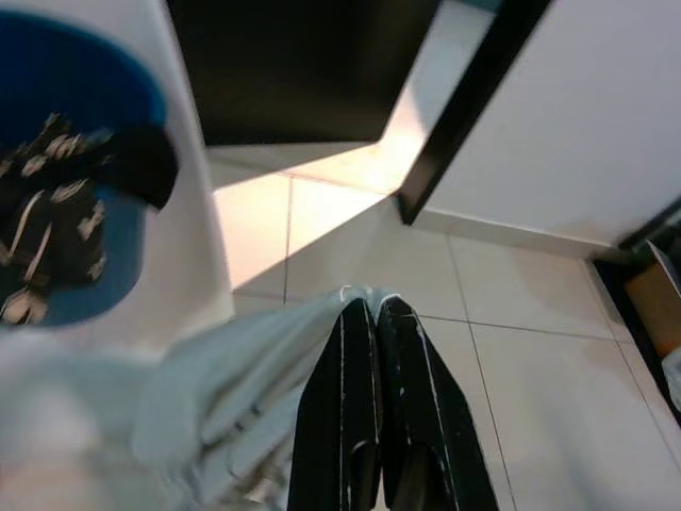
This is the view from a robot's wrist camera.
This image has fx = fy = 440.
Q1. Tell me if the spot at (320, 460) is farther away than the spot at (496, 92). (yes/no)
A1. no

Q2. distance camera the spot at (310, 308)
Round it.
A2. 13 cm

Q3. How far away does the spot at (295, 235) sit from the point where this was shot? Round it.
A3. 112 cm

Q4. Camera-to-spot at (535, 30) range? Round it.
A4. 90 cm

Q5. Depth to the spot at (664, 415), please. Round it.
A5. 118 cm

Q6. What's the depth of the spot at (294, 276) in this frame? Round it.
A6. 105 cm

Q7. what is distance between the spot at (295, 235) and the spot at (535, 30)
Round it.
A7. 71 cm

